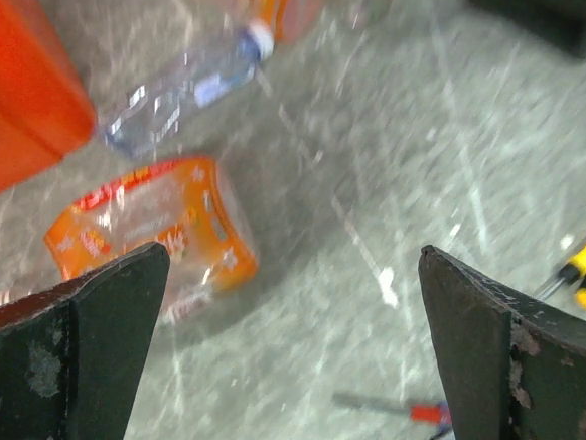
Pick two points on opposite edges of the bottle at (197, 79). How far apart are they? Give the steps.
Real size ~ 17.5 cm
Edge pixels: (109, 144), (267, 28)
Apparent size = sqrt((267 - 109)**2 + (144 - 28)**2) = 196 px
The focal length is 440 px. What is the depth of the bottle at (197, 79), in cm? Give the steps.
Distance = focal length * real size / apparent size = 440 * 17.5 / 196 = 39.3 cm
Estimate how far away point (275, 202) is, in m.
0.393
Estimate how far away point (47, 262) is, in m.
0.367
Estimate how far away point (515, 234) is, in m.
0.400
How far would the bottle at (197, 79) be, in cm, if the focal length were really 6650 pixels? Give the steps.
Distance = focal length * real size / apparent size = 6650 * 17.5 / 196 = 593.8 cm
